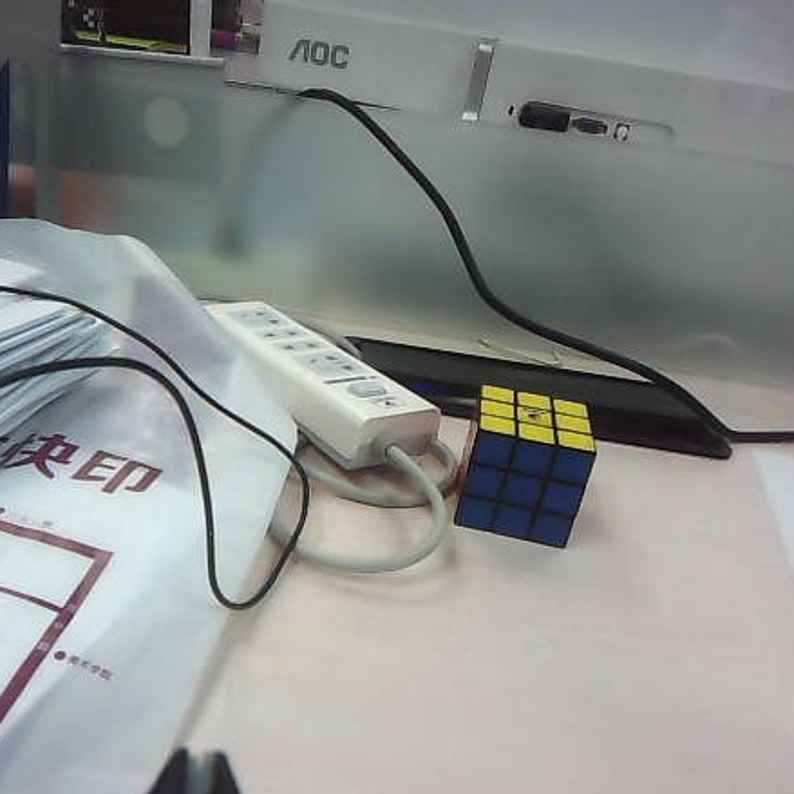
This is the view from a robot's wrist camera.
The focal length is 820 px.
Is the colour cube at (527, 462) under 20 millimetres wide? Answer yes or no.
no
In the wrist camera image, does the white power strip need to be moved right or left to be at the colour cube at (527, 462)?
right
